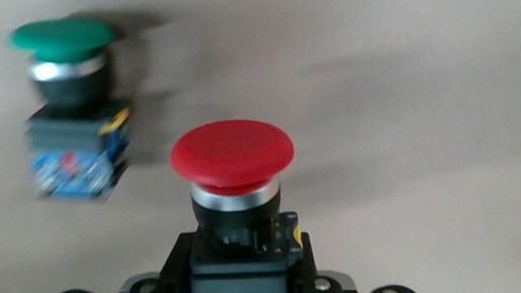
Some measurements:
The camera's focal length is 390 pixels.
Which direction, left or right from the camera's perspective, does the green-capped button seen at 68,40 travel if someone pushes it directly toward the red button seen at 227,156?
right
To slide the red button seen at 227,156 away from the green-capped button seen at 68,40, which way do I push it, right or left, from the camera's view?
right
